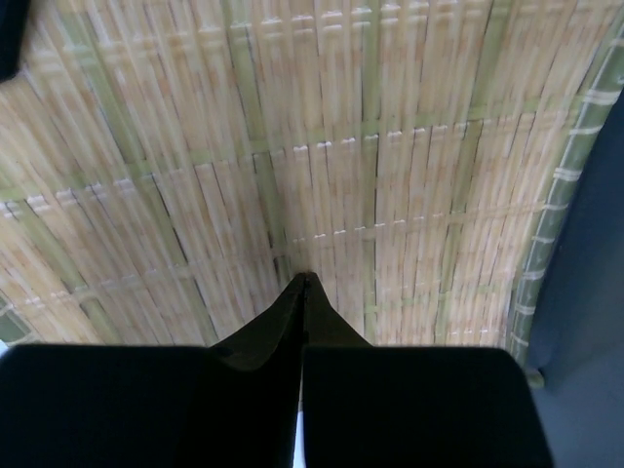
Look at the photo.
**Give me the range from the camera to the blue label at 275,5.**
I can't spot any blue label.

